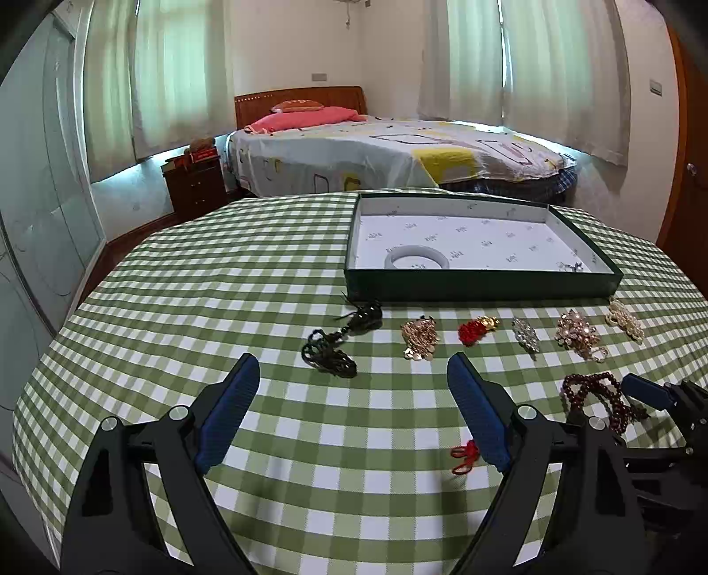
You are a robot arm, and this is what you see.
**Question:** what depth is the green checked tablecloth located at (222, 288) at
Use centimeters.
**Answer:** roughly 28.3 cm

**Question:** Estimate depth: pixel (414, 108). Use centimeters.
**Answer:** roughly 205.0 cm

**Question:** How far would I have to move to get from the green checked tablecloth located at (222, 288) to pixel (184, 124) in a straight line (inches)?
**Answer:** roughly 89.7 in

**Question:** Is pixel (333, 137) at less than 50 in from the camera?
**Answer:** yes

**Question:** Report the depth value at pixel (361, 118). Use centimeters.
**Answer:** roughly 206.0 cm

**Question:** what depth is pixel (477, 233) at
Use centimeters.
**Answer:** roughly 35.6 cm

